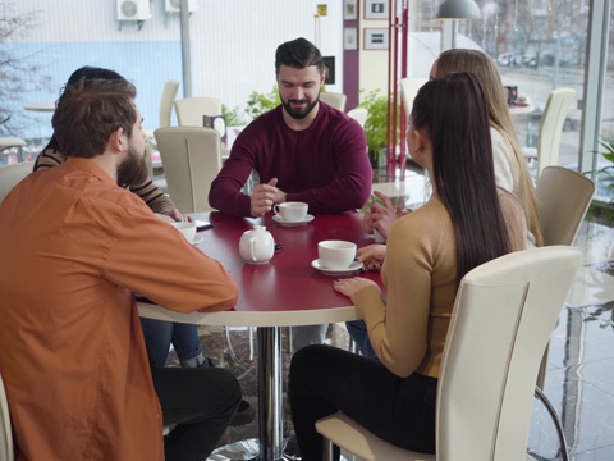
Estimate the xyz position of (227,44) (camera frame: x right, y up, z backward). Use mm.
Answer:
(-881, 2050, -8768)

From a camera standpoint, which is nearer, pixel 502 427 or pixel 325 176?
pixel 502 427

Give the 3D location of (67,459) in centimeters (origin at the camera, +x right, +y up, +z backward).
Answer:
(-54, -51, -177)

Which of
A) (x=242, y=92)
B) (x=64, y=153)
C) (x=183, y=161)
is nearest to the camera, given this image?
(x=64, y=153)

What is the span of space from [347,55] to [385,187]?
2.49m

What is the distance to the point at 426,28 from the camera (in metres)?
8.97

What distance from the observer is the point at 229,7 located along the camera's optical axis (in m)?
8.67

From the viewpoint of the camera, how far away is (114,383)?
1.76m

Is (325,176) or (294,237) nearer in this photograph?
(294,237)

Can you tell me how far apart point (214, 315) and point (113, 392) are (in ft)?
0.92

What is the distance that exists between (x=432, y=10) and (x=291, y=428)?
272 inches

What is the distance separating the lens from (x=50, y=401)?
173 centimetres

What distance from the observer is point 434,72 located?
2.78 meters

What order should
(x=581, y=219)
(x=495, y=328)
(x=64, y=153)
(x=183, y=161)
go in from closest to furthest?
(x=495, y=328) → (x=64, y=153) → (x=581, y=219) → (x=183, y=161)

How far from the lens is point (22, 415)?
5.68 feet

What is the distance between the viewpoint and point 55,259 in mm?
1682

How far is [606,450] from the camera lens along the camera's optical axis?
275 centimetres

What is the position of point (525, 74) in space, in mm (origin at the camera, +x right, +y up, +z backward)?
(2061, 1469, -7602)

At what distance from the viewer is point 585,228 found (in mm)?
5748

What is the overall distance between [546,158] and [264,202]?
4.00 meters

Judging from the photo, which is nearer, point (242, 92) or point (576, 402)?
point (576, 402)

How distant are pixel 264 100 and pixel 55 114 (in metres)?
6.45

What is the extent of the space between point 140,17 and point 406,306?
24.1 feet
